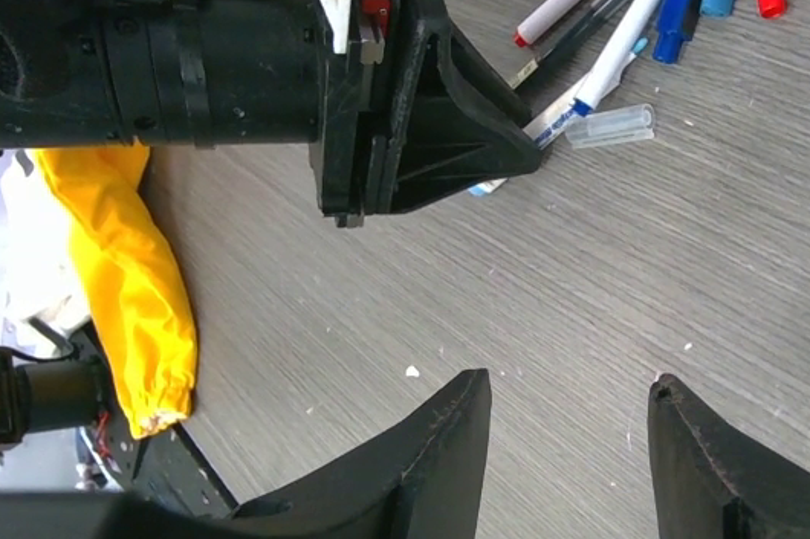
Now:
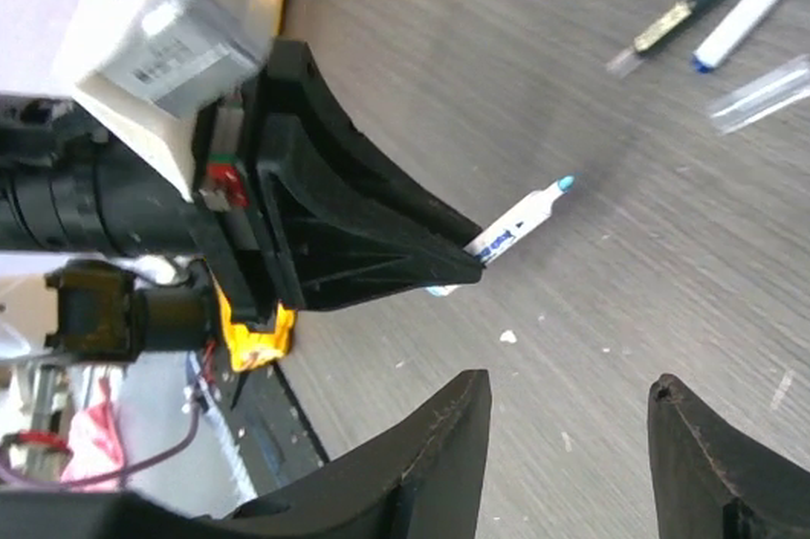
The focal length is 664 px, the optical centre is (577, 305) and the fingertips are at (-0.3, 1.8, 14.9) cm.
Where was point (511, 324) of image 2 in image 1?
[414, 359]
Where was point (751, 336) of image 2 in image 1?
[623, 346]
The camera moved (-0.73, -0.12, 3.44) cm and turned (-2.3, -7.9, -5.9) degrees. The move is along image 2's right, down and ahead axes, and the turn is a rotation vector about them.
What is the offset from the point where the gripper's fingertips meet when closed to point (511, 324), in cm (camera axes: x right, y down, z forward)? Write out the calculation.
In image 1: (414, 359)
Lens distortion: small
With the camera's turn undone = (414, 359) rotated by (2.3, 7.9, 5.9) degrees = (505, 319)
Shift in x = 505 − 511 = -6 px, too small to triangulate
Depth by eye ≈ 34.5 cm
Right of the camera = (x − centre x) × depth ÷ focal length = (511 − 577) × 34.5 ÷ 664 = -3.4 cm
Down from the camera = (y − centre y) × depth ÷ focal length = (324 − 305) × 34.5 ÷ 664 = 1.0 cm
From the fingertips = (right, down, depth) − fingertips = (-3.4, 1.0, 34.5) − (-0.3, 1.8, 14.9) = (-3.1, -0.8, 19.6) cm
Would the fingertips close on that exact spot? no
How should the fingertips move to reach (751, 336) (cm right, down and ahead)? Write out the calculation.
In image 1: (623, 346)
Lens distortion: small
With the camera's turn undone = (623, 346) rotated by (2.3, 7.9, 5.9) degrees = (713, 329)
Shift in x = 713 − 751 = -38 px
Pixels from centre = 713 − 577 = 136 px
Depth = (focal length × move right − pixels from centre × move ahead) ÷ shift = (664 × (-0.73) − 136 × 3.44) ÷ (-38) = (-484.72 − 467.84) ÷ (-38) = -952.56 ÷ (-38) = 25.1 cm
Right of the camera = (x − centre x) × depth ÷ focal length = (751 − 577) × 25.1 ÷ 664 = 6.6 cm
Down from the camera = (y − centre y) × depth ÷ focal length = (336 − 305) × 25.1 ÷ 664 = 1.2 cm
From the fingertips = (right, down, depth) − fingertips = (6.6, 1.2, 25.1) − (-0.3, 1.8, 14.9) = (6.9, -0.6, 10.2) cm
Would the fingertips close on that exact spot? no
